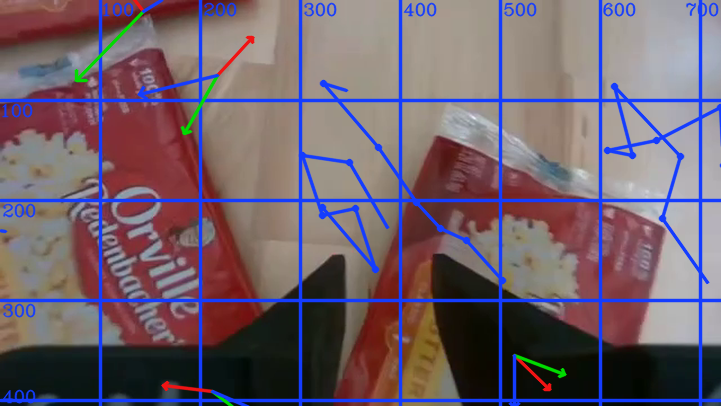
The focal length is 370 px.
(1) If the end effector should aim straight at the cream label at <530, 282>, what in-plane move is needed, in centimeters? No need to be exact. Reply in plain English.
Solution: About 6 centimetres to the right and 2 centimetres down.
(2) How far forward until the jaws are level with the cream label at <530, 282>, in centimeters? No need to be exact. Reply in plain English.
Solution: The cream label at <530, 282>: 3 centimetres.
